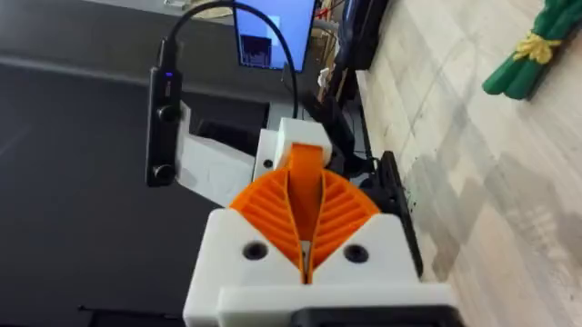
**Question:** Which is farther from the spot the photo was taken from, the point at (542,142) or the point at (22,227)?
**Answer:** the point at (22,227)

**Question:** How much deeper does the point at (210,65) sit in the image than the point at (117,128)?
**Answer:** 0.50 m

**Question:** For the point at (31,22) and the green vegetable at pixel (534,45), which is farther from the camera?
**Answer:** the point at (31,22)

